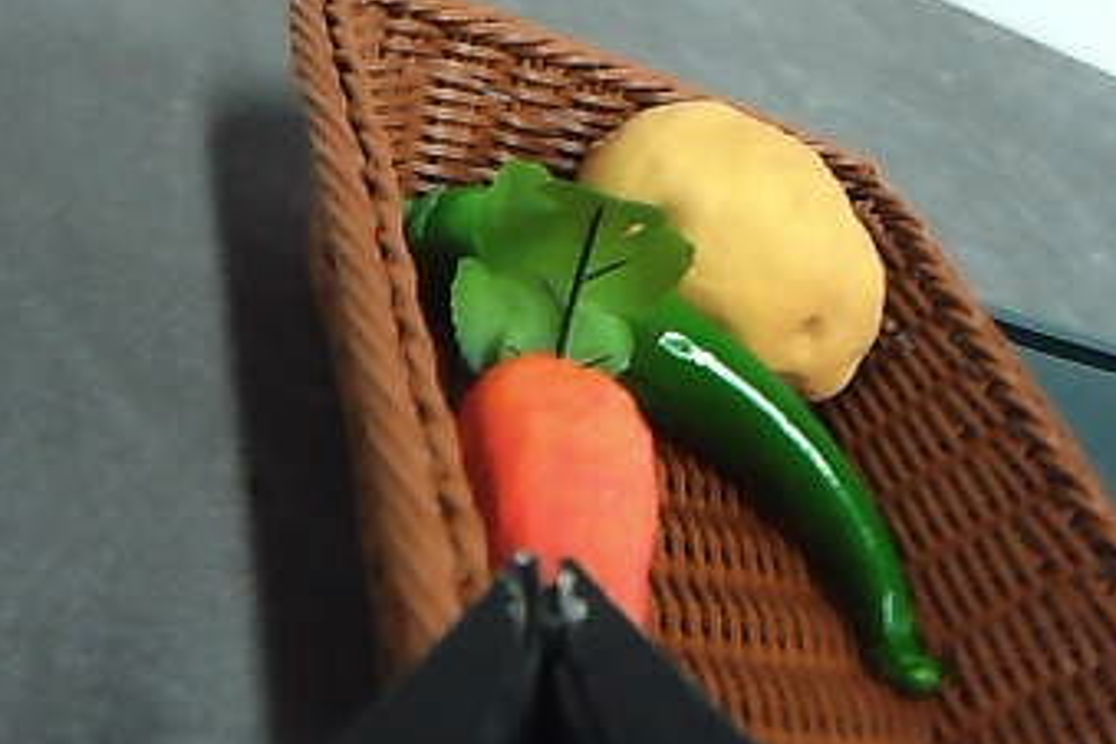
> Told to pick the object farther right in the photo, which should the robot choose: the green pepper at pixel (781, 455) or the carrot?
The green pepper.
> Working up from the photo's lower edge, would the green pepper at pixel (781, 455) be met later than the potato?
No.
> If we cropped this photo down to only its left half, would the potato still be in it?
No.
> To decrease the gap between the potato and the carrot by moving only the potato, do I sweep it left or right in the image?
Left.
